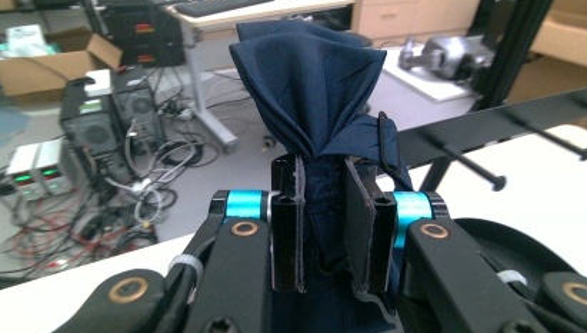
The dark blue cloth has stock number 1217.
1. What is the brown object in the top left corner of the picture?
A cardboard box
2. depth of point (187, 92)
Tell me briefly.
The depth is 2098 millimetres.
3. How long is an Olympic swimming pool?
An Olympic swimming pool is 50 metres long.
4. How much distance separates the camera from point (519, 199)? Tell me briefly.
Maybe 396 millimetres.
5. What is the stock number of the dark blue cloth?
The stock number of the dark blue cloth is 1217.
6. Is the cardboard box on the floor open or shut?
Open
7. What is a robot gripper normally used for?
It is used for grasping and holding objects.
